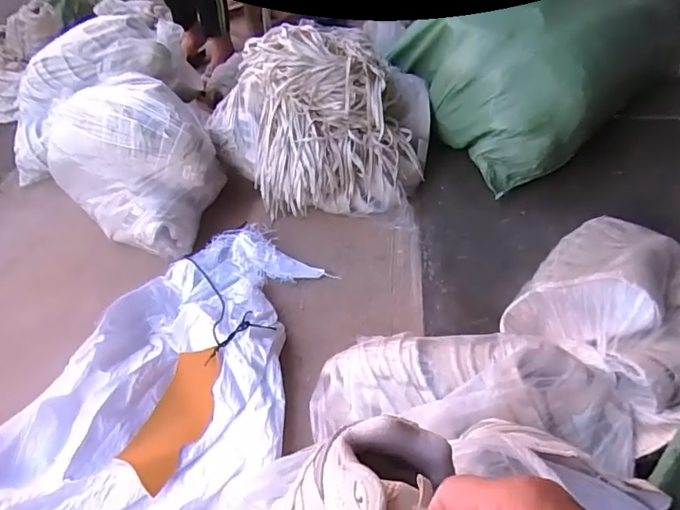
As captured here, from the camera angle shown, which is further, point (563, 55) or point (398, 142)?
point (398, 142)

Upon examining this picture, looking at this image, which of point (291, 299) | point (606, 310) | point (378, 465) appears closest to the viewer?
point (378, 465)

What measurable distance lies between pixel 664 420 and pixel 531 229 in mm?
564

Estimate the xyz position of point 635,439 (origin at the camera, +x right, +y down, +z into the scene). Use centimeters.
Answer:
(37.6, 23.5, 64.5)

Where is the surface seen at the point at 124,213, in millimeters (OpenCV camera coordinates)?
(-495, -96, 1163)

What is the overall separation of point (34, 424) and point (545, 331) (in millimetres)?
857

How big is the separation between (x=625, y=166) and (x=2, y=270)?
1.561 meters

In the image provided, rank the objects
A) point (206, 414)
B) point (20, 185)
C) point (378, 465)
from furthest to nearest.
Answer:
point (20, 185) > point (206, 414) > point (378, 465)

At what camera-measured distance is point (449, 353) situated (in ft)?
2.448

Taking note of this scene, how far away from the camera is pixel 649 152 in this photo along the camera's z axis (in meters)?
1.383

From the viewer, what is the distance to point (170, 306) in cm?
102.8

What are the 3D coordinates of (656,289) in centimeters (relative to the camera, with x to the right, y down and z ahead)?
(45.3, 5.0, 72.5)

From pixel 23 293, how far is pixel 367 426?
1.060m

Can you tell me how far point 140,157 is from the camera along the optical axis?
3.720 ft

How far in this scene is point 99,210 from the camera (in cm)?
122.2

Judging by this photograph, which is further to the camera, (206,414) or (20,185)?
(20,185)

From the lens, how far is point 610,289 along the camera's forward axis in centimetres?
73.4

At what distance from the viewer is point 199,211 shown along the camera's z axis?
1180mm

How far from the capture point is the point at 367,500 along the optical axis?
28.6 cm

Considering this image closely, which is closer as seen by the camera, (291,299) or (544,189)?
(291,299)

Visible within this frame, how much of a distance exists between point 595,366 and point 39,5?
8.100 ft

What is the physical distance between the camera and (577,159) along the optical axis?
133.9 cm

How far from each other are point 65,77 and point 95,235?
19.85 inches
